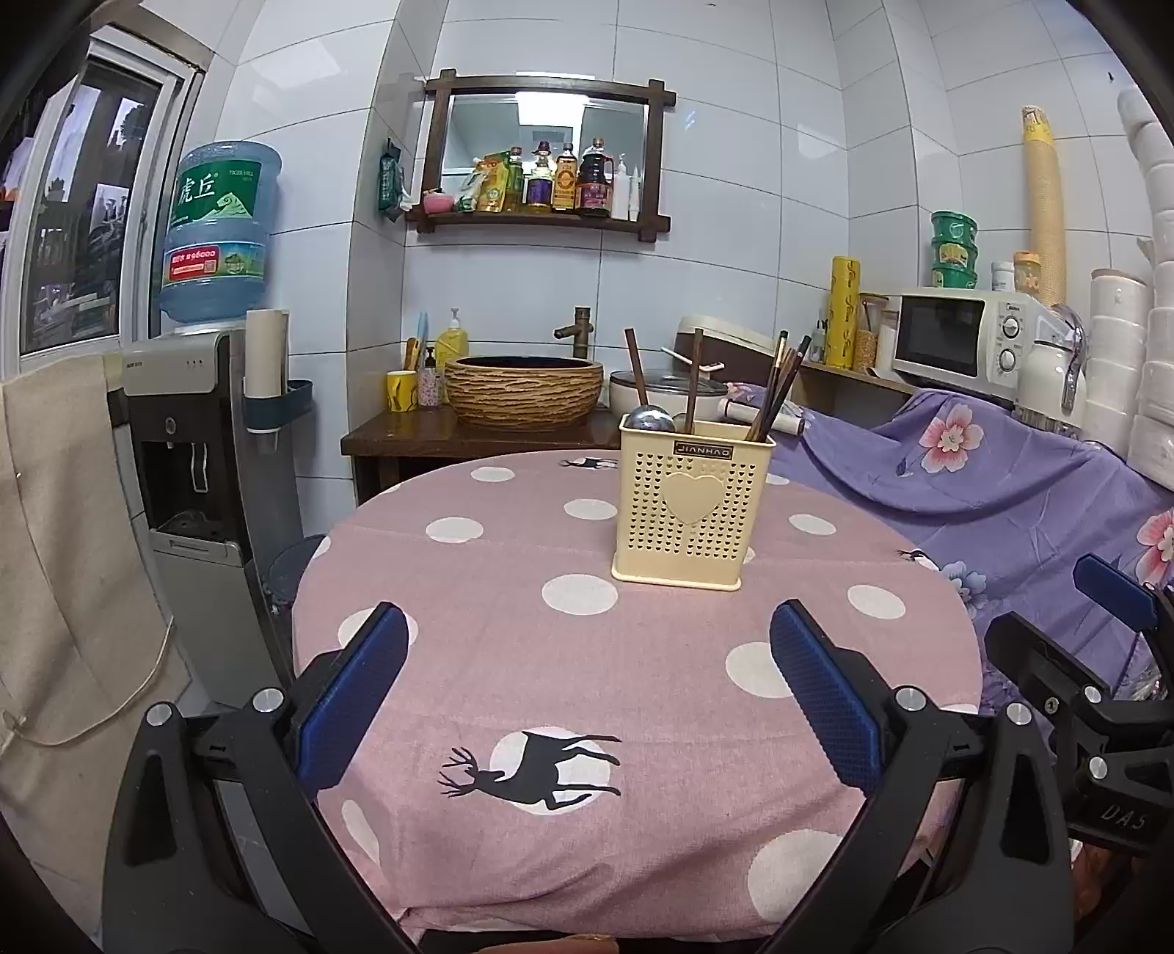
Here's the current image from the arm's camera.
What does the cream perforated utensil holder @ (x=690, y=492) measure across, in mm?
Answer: 128
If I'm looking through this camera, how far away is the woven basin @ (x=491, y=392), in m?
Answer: 0.918
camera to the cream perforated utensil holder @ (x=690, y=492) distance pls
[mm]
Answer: 401
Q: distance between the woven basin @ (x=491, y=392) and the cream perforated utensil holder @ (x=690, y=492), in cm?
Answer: 62.3
